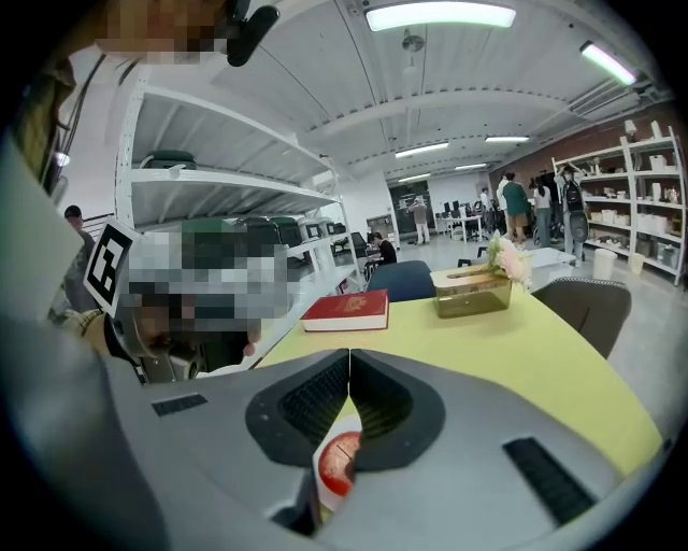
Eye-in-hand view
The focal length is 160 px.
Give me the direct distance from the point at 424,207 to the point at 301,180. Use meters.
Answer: roughly 4.46 m
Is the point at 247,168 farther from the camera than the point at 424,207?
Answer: Nope.
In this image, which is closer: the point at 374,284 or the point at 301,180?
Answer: The point at 374,284 is nearer.
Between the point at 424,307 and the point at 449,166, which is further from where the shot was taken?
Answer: The point at 449,166.
